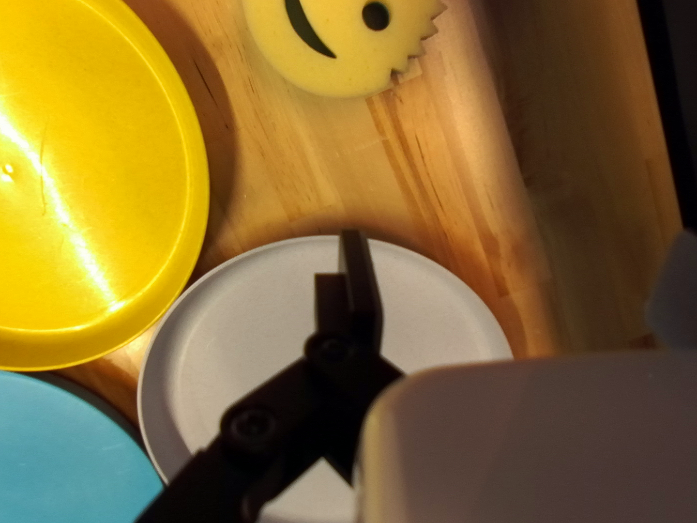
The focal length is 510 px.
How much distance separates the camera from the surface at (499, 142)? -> 31.3 cm
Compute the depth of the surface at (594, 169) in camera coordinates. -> 32.3 cm
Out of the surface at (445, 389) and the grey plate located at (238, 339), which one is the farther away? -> the grey plate located at (238, 339)
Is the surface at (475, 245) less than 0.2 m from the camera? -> no
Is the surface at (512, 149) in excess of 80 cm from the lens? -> no
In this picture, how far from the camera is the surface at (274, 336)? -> 34.2 cm
